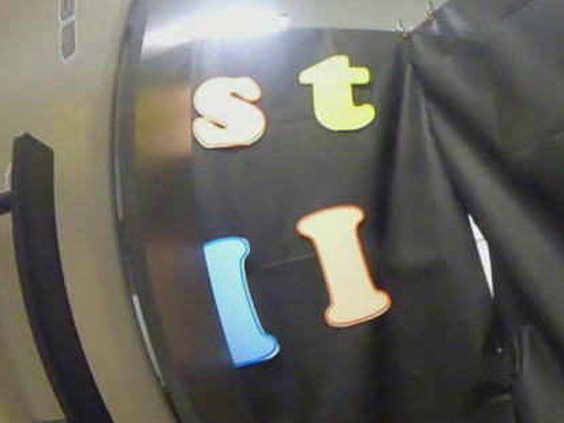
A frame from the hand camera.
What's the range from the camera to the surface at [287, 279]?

101.9 cm

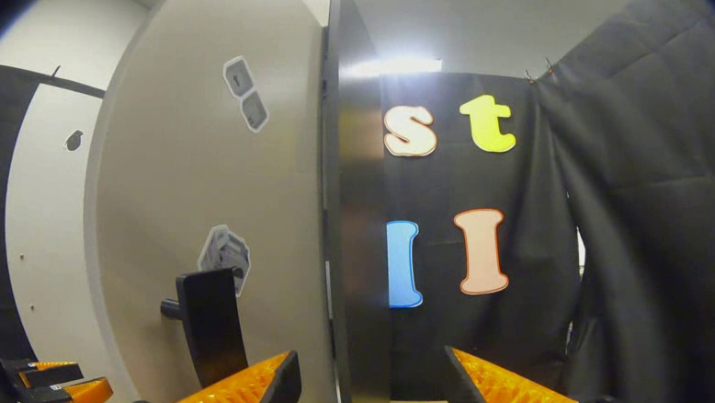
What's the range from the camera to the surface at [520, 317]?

80.1 cm

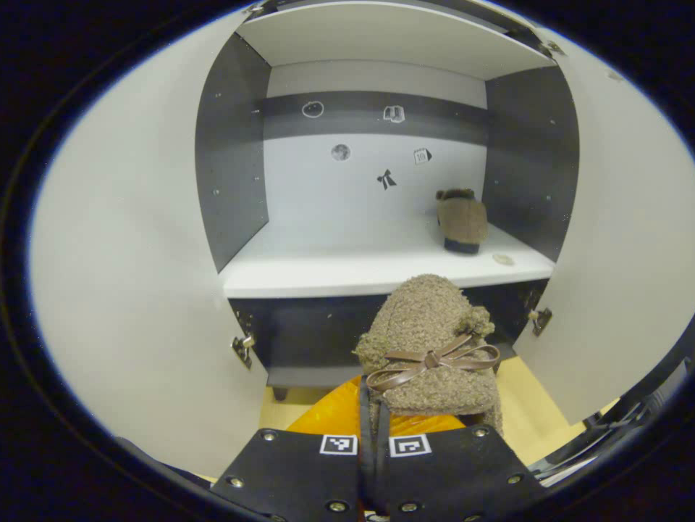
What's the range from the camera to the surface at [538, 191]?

28.8 cm

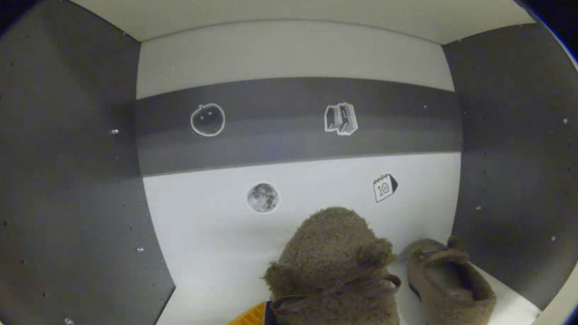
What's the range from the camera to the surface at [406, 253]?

32.7 cm

